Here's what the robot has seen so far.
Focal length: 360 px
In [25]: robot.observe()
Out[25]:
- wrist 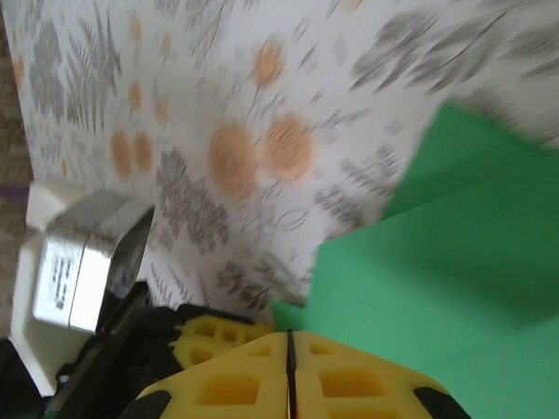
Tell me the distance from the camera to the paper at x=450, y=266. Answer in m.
0.112 metres

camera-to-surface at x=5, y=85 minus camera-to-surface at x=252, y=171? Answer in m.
0.412 metres

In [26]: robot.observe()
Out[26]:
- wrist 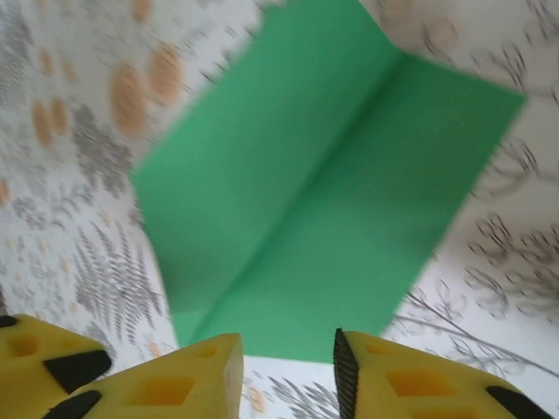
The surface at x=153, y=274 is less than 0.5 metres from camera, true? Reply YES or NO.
YES

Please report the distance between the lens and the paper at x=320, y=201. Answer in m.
0.134 metres

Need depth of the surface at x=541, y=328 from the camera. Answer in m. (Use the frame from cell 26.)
0.096 metres

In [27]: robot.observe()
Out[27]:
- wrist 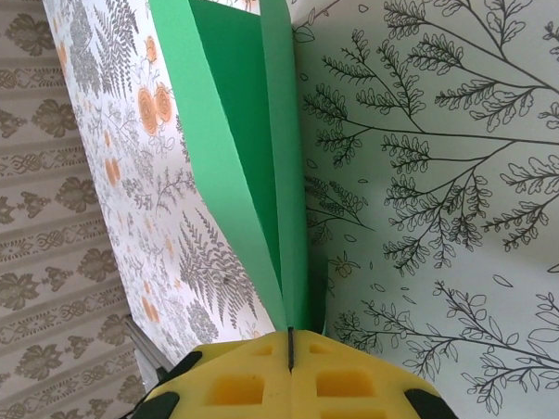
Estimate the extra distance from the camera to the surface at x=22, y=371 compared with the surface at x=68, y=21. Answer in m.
0.189 metres

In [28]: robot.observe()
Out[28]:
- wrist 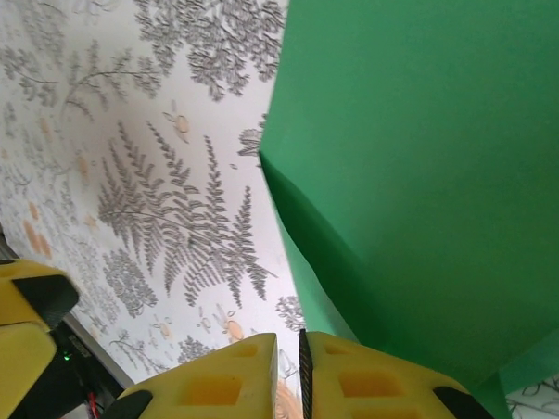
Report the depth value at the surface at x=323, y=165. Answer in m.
0.107 metres

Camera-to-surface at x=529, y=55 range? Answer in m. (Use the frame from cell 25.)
0.091 metres

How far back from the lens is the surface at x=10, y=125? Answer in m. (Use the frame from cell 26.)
0.361 metres

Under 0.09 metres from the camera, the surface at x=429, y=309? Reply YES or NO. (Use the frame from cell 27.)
NO

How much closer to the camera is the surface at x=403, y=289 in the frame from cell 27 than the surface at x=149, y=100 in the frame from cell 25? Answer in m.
0.105 metres

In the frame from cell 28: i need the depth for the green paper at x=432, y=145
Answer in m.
0.083 metres

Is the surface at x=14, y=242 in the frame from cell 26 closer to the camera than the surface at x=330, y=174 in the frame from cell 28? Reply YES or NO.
NO

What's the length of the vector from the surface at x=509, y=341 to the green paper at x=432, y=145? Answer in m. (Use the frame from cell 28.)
0.049 metres

